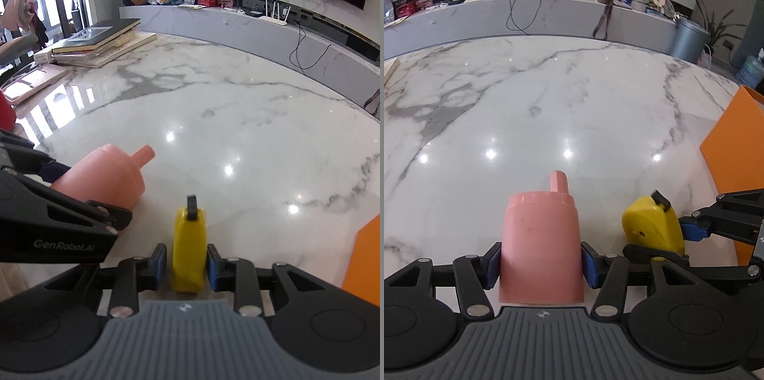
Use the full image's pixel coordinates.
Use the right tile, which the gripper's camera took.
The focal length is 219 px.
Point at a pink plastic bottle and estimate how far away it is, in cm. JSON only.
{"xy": [542, 248], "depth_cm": 11.7}
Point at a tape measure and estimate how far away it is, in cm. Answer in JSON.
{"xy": [650, 228], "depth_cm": 13.9}
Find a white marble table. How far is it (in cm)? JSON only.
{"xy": [542, 117], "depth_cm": 24.5}
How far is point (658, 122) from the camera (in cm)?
25.4
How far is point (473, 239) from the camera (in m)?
0.175
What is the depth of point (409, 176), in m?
0.202
